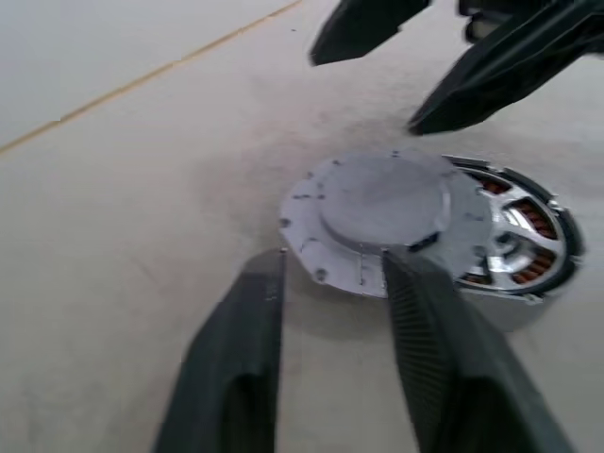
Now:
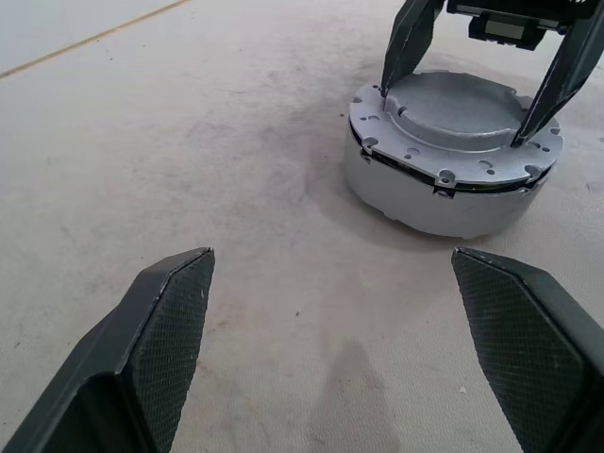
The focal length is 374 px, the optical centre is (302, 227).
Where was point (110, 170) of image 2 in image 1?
[179, 213]
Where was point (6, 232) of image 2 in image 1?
[93, 273]
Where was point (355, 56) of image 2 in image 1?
[399, 95]
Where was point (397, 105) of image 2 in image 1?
moved
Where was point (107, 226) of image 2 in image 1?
[181, 271]
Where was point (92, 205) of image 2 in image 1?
[166, 249]
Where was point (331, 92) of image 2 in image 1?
[378, 134]
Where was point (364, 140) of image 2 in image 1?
moved
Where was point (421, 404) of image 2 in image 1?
out of view
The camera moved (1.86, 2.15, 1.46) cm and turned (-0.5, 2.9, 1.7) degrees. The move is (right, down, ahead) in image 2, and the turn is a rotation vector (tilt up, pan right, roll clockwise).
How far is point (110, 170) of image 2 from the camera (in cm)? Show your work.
Match in image 1: (179, 213)
Lens distortion: small
Corrected for the turn = (179, 213) rotated by (0.5, -2.9, -1.7) degrees = (157, 213)
Disparity in x = 157 - 110 = 47 px
Pixels from centre = 157 - 302 = -145 px
Depth = (focal length * move right - pixels from centre * move ahead) / disparity = (374 * 1.86 - (-145) * 1.46) / 47 = (695.64 - (-211.7)) / 47 = 907.34 / 47 = 19.3 cm
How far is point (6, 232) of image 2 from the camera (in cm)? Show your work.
Match in image 1: (93, 273)
Lens distortion: too large to triangulate
Estimated depth: about 15.7 cm
